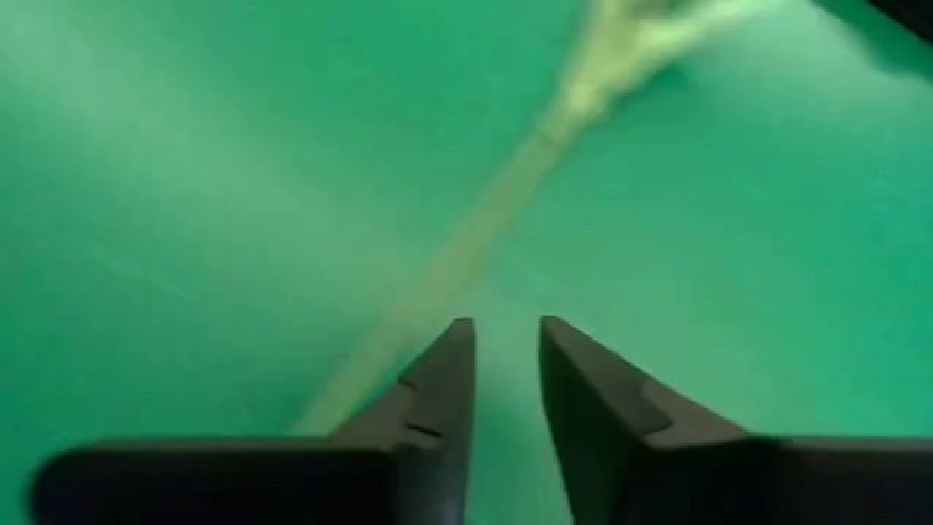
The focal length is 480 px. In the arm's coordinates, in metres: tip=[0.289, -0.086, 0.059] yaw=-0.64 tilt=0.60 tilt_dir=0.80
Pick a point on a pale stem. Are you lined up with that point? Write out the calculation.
Pale stem: at (481, 250)
Where the gripper would land if it went straight down: (478, 350)
Error right in the picture ~ 0.002 m
Error up in the picture ~ 0.038 m
Picture right, in the arm's axes = (cos(yaw), sin(yaw)) = (cos(-0.64), sin(-0.64)) = (0.802, -0.597)
Picture up, in the arm's axes = (-sin(yaw), cos(yaw)) = (0.597, 0.802)
Move = error right * picture right + error up * picture up = 0.002 * (0.802, -0.597) + 0.038 * (0.597, 0.802) = (0.024, 0.029) m
Goal = tip + move = (0.289, -0.086) + (0.024, 0.029) = (0.313, -0.057) m
Length of the move = sqrt(0.024**2 + 0.029**2) = 0.038 m
Lined up (within 0.02 m)? 0.038 >= 0.02, so no
